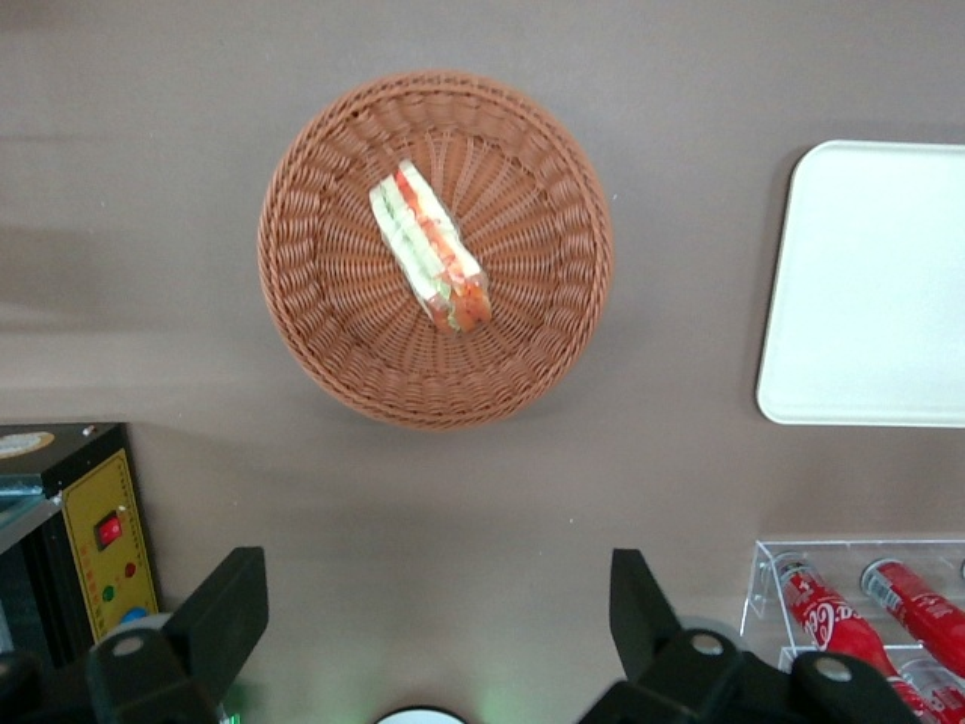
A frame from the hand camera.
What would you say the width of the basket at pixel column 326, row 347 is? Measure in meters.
Roughly 0.292 m.
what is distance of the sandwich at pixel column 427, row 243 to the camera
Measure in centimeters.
43.8 cm, roughly.
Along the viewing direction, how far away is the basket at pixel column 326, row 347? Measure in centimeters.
Roughly 52.1 cm.
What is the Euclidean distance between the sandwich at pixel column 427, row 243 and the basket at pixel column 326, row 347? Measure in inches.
My estimate is 5.9 in.
